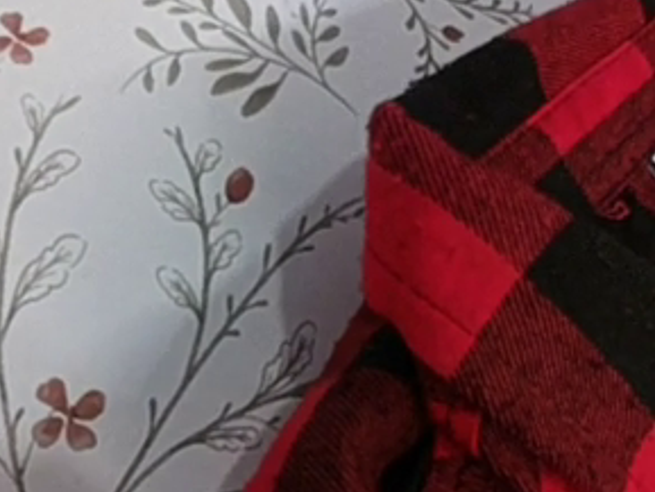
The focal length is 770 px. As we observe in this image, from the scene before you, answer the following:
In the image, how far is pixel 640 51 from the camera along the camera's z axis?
6.10 inches

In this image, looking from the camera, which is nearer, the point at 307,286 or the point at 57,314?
the point at 57,314

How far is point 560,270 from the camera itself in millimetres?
117

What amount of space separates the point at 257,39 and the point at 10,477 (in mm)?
105

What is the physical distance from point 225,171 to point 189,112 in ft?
0.05

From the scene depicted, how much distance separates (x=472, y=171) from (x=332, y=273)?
0.06 metres

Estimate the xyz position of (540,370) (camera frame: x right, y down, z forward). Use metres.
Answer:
(0.033, 0.019, 0.114)

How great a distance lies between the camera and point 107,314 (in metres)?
0.14

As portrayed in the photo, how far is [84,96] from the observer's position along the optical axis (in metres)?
0.15

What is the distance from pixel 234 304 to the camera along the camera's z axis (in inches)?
6.01

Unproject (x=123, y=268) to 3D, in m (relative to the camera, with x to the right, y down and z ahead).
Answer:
(-0.039, 0.004, 0.145)

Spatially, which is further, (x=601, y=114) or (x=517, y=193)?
(x=601, y=114)

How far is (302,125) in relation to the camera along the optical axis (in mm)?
169

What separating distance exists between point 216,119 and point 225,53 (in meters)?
0.02

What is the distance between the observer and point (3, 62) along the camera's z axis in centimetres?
14.4

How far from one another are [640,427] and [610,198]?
47 millimetres

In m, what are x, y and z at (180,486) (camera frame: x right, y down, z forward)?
(-0.028, 0.045, 0.139)

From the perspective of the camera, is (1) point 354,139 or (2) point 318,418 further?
(1) point 354,139

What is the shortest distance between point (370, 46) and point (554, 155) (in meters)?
0.06

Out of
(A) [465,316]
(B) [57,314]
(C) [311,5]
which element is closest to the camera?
(A) [465,316]

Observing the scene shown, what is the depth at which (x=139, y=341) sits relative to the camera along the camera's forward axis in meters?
0.14

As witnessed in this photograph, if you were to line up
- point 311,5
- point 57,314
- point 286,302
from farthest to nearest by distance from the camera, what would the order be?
point 311,5, point 286,302, point 57,314

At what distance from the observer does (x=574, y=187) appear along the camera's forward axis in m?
0.14
